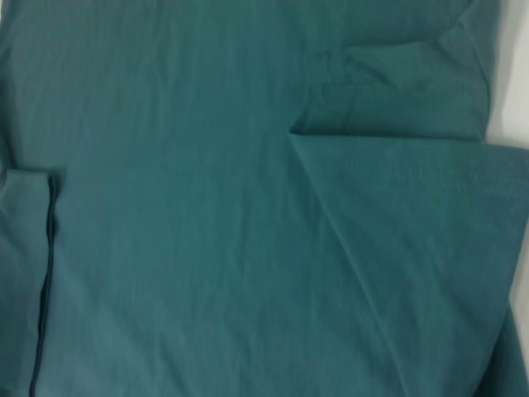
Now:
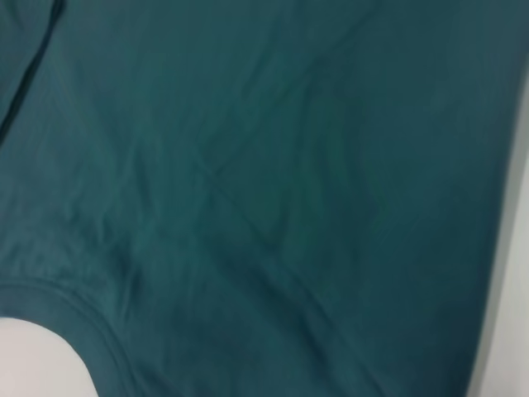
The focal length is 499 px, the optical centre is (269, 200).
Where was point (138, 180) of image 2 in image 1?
[174, 374]
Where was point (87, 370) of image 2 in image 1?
out of view
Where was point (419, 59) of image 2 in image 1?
[387, 194]
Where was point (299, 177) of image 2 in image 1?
[321, 335]
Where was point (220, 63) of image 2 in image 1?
[212, 239]
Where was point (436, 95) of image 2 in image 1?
[416, 226]
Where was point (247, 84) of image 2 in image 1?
[243, 254]
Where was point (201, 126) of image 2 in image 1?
[214, 305]
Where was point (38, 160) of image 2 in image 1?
[78, 375]
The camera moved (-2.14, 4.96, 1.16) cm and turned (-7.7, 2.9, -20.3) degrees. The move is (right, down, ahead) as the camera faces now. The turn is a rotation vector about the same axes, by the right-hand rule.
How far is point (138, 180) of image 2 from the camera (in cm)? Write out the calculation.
Match in image 1: (174, 374)
Lens distortion: small
With the camera's turn undone = (174, 374) rotated by (7.7, -2.9, 20.3) degrees = (109, 258)
Parallax in y = 258 - 180 = 78 px
Pixels from centre = 258 - 200 = 58 px
Depth = (focal length * move down - pixels from centre * move ahead) / parallax = (499 * 4.96 - 58 * 1.16) / 78 = (2475.04 - 67.28) / 78 = 2407.76 / 78 = 30.9 cm
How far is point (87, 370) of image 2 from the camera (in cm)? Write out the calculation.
Match in image 1: out of view, so can't triangulate
Depth ~ 30.3 cm
